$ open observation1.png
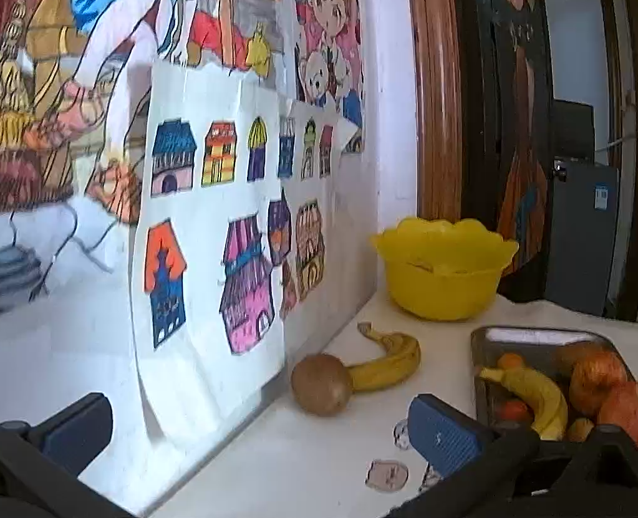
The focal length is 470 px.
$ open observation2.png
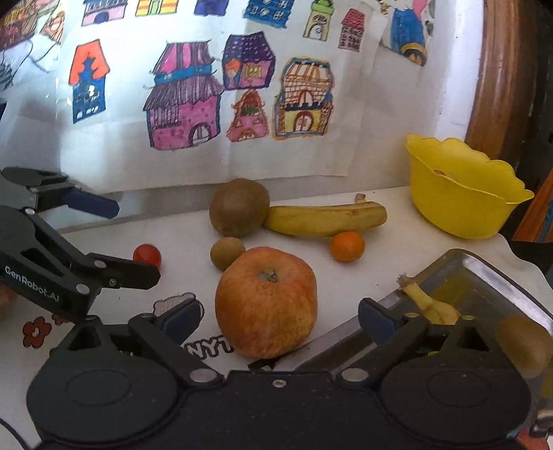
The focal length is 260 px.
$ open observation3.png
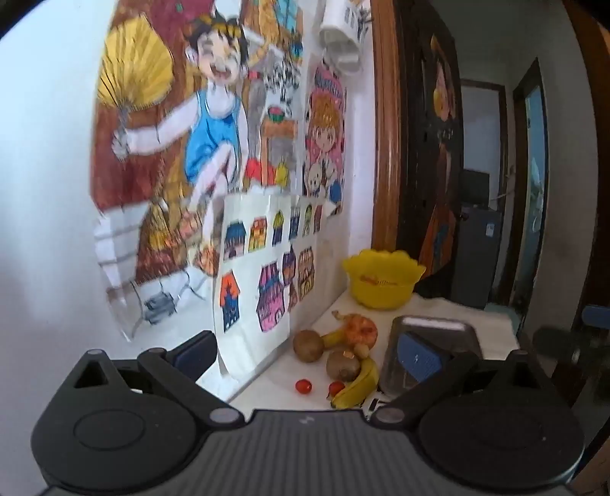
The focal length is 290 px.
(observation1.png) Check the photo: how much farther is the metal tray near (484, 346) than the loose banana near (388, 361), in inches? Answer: 3.6 inches.
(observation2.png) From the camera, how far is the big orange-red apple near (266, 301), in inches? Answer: 5.0 inches.
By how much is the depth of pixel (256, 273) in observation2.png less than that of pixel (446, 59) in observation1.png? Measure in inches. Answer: 21.9 inches.
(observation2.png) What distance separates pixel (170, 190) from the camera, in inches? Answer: 10.1 inches.
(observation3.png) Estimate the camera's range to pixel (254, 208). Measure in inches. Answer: 15.2 inches.
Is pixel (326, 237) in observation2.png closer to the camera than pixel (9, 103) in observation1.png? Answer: No.
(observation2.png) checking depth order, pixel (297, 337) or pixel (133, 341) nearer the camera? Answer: Pixel (133, 341).
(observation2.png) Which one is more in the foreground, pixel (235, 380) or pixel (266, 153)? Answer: Pixel (235, 380).
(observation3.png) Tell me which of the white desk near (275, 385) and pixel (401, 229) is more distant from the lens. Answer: Pixel (401, 229).
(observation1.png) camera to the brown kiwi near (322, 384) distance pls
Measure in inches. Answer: 16.3 inches.
